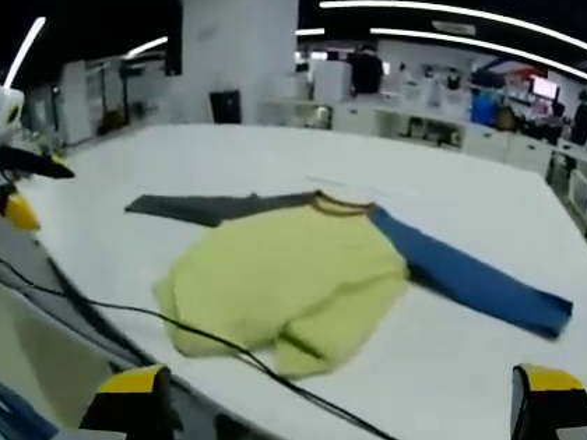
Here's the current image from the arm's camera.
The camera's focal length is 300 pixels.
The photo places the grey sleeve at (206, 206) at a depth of 2.1 ft.
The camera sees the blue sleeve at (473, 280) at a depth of 1.2 ft.
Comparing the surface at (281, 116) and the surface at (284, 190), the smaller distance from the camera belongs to the surface at (284, 190).
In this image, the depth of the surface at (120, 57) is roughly 16.3 ft.
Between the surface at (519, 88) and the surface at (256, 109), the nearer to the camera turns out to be the surface at (256, 109).
